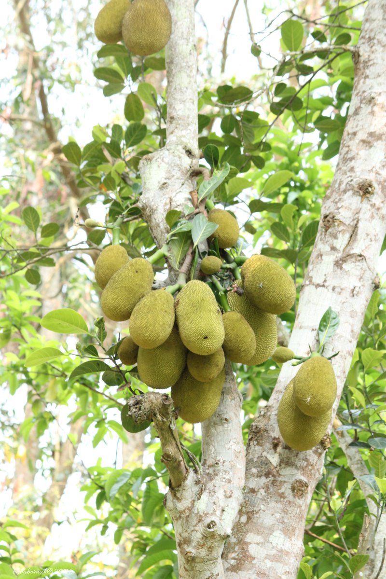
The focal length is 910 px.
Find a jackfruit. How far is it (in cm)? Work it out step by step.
Location: (257, 325)
Opposite edges: (236, 282), (270, 356)
Size in pixels = sqrt((270 - 236)^2 + (356 - 282)^2) = 81 px
True size ≈ 28.2 cm
Distance = focal length * true size / size in pixels = 910 * 28.2 / 81 = 316.8 cm
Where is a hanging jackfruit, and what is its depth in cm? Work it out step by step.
Location: (199, 318)
Opposite edges: (191, 281), (207, 355)
Size in pixels = sqrt((207 - 191)^2 + (355 - 281)^2) = 76 px
True size ≈ 23.7 cm
Distance = focal length * true size / size in pixels = 910 * 23.7 / 76 = 283.8 cm
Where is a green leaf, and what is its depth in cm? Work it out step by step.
Location: (64, 322)
Opposite edges: (42, 319), (87, 325)
Size in pixels = sqrt((87 - 42)^2 + (325 - 319)^2) = 45 px
True size ≈ 16.1 cm
Distance = focal length * true size / size in pixels = 910 * 16.1 / 45 = 325.6 cm
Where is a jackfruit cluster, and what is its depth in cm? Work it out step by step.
Location: (307, 404)
Opposite edges: (295, 449), (321, 356)
Size in pixels = sqrt((321 - 295)^2 + (449 - 356)^2) = 97 px
True size ≈ 30.8 cm
Distance = focal length * true size / size in pixels = 910 * 30.8 / 97 = 288.9 cm
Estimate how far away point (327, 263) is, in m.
3.308
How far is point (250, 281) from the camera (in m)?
3.016
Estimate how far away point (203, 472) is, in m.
2.890
